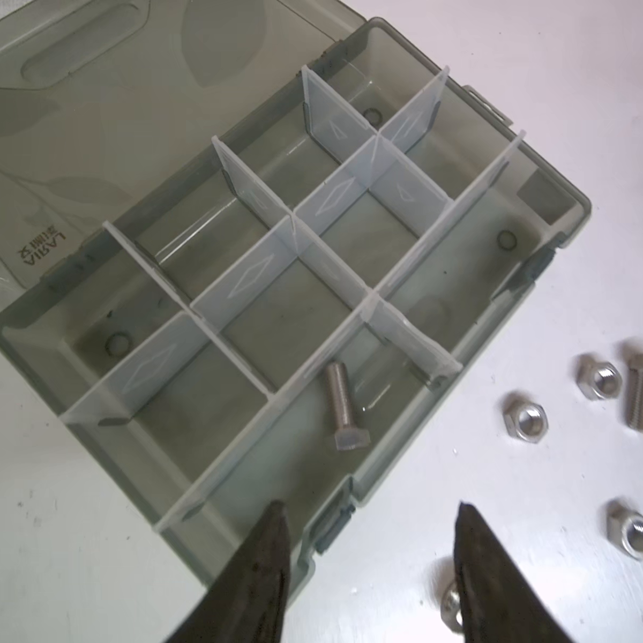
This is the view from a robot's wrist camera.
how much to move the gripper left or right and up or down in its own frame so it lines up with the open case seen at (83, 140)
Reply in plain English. The sideways and vertical offset from the gripper's axis to the open case seen at (83, 140) is 20.4cm left and 8.0cm up.
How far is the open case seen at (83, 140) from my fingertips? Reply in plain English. The distance from the fingertips to the open case seen at (83, 140) is 30.8cm.
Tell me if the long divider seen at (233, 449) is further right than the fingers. No.
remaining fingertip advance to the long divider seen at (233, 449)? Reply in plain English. The along-axis distance from the fingertips to the long divider seen at (233, 449) works out to 6.5cm.
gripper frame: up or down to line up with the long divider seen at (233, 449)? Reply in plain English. For pointing at the long divider seen at (233, 449), the required vertical shift in the gripper's own frame is down.
